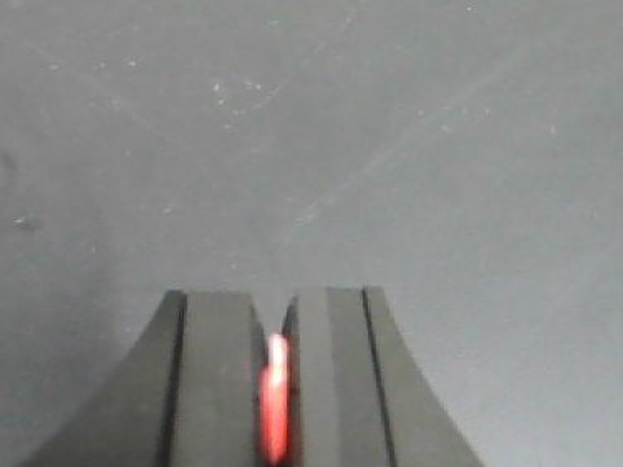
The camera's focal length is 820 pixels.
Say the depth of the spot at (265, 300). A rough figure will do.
about 22 cm
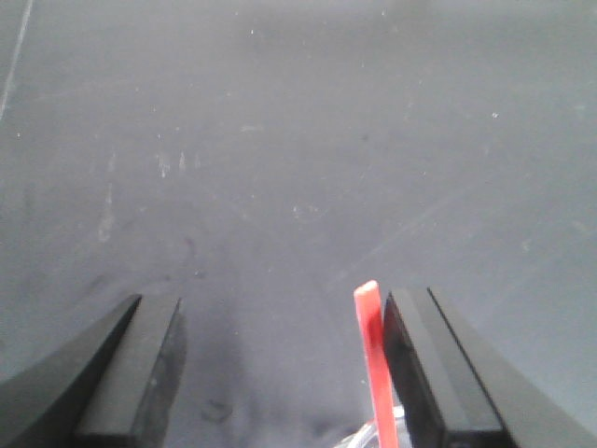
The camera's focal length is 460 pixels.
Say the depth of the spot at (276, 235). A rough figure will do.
about 26 cm
